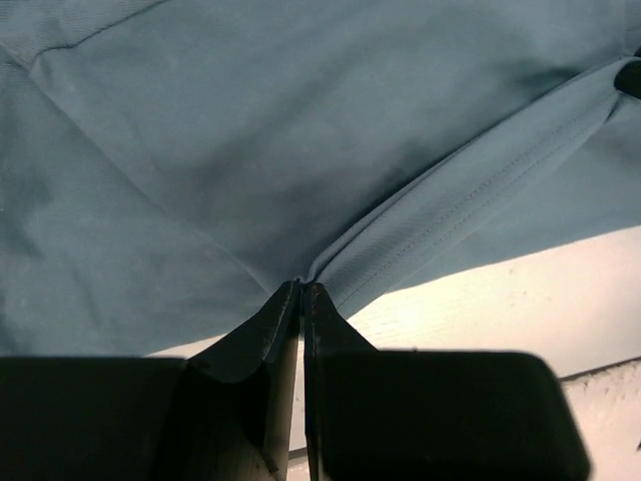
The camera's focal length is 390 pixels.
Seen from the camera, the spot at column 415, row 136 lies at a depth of 176 mm.
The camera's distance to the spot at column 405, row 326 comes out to 231 mm.
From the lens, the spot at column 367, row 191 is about 182 mm away.
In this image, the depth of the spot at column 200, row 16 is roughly 134 mm.
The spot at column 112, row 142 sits 145 mm from the camera.
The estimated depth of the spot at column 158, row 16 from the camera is 131 mm.
